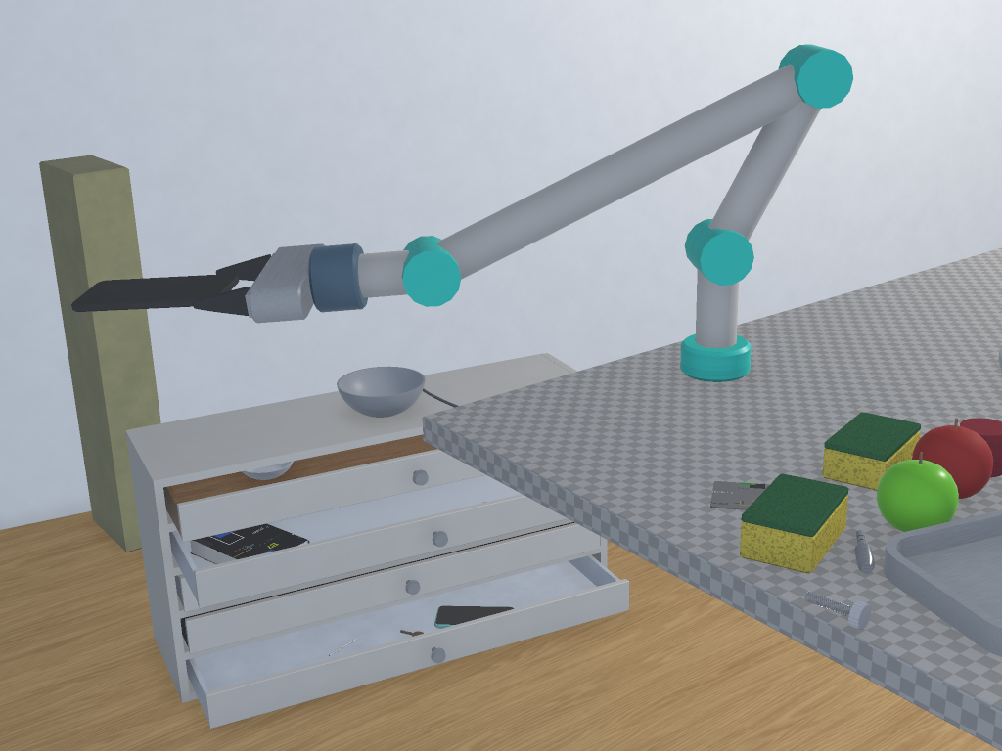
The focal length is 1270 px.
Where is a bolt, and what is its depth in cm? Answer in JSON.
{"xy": [853, 612], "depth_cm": 90.5}
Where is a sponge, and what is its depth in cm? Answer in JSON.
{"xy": [794, 522], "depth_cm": 98.8}
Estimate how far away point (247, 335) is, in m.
3.048
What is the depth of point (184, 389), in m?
3.020
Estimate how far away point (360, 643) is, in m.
2.396
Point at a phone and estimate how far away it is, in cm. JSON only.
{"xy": [153, 292], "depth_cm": 131.6}
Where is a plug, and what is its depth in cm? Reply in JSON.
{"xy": [864, 553], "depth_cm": 99.0}
